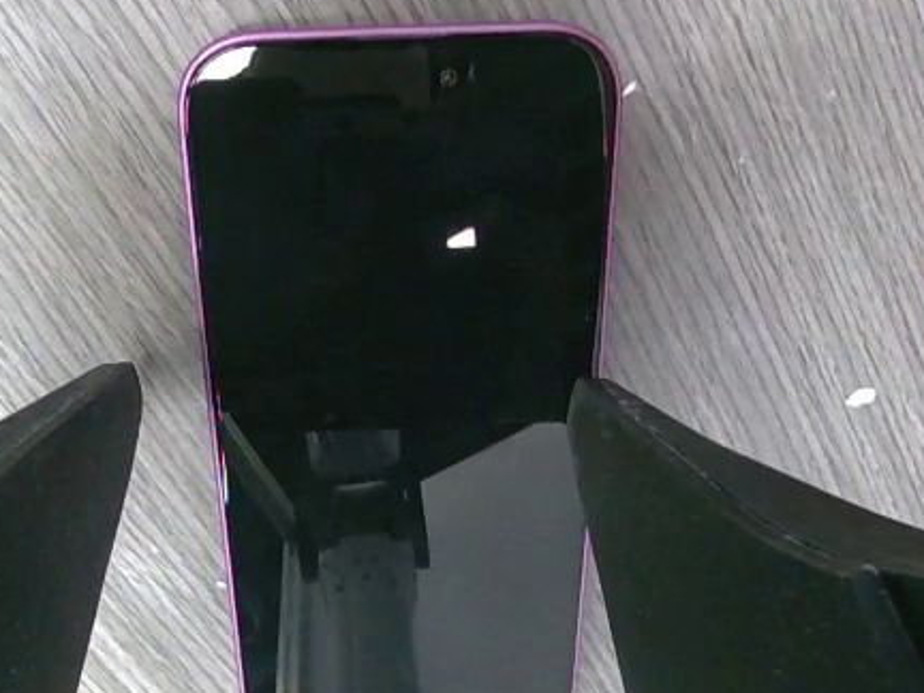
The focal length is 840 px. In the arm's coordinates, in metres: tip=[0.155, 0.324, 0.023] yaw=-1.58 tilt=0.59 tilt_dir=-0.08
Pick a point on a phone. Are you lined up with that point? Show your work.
Phone: at (401, 187)
Going straight down, the gripper lands at: (348, 387)
Error right in the image ≈ 0.009 m
Error up in the image ≈ 0.036 m
Image right, in the arm's axes = (cos(yaw), sin(yaw)) = (cos(-1.58), sin(-1.58)) = (-0.009, -1.000)
Image up, in the arm's axes = (-sin(yaw), cos(yaw)) = (1.000, -0.009)
Move = error right * image right + error up * image up = 0.009 * (-0.009, -1.000) + 0.036 * (1.000, -0.009) = (0.036, -0.009) m
Goal = tip + move = (0.155, 0.324) + (0.036, -0.009) = (0.191, 0.315) m
Distance to move = sqrt(0.036^2 + (-0.009)^2) = 0.037 m
Lined up (within 0.02 m)? 0.037 >= 0.02, so no
